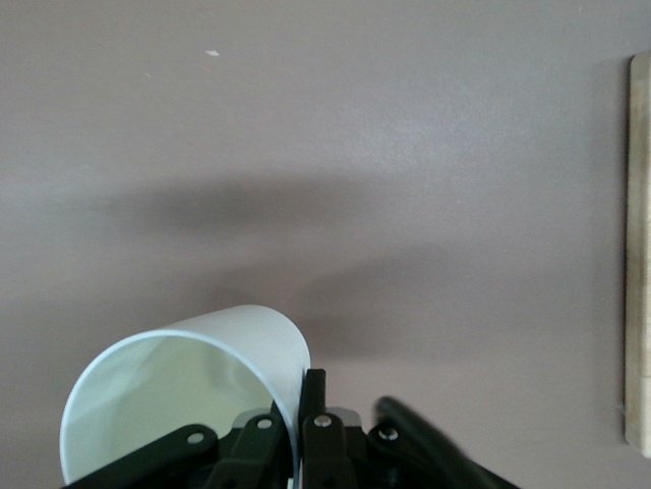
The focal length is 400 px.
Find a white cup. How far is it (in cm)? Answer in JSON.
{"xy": [206, 369], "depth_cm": 19.8}
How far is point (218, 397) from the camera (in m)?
0.20
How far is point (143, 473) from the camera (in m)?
0.10
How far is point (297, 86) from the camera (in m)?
0.22
